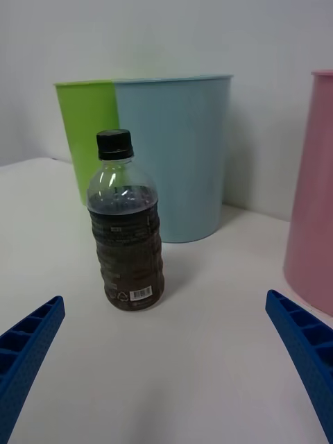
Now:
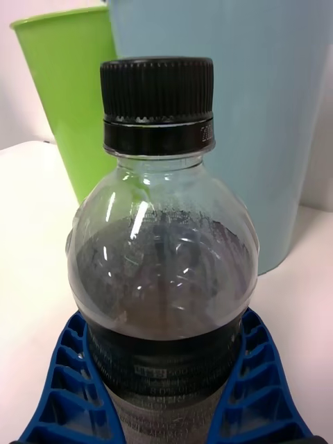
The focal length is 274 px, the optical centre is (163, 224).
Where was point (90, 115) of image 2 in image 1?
hidden
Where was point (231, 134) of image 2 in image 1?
[171, 153]
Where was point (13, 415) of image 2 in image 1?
[47, 296]
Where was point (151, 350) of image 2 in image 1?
[122, 219]
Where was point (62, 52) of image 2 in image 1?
[84, 103]
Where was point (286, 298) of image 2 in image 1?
[208, 250]
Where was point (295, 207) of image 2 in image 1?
[216, 199]
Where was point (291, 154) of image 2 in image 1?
[206, 165]
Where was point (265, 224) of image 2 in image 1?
[195, 205]
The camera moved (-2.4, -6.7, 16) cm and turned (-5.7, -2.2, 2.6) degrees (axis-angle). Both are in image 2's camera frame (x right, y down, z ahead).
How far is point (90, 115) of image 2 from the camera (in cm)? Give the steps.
In image 1: hidden, so can't triangulate
Depth by eye ~ 27.9 cm
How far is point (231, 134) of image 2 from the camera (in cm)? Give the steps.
In image 1: (171, 153)
Lens distortion: small
With the camera's turn undone = (171, 153) rotated by (5.7, 2.2, -2.6) degrees = (178, 122)
Parallax in x = 178 - 231 = -53 px
Pixels from centre = 178 - 163 = 15 px
Depth = (focal length * move right - pixels from centre * move ahead) / parallax = (274 * (-2.4) - 15 * 16) / (-53) = (-657.6 - 240) / (-53) = -897.6 / (-53) = 16.9 cm
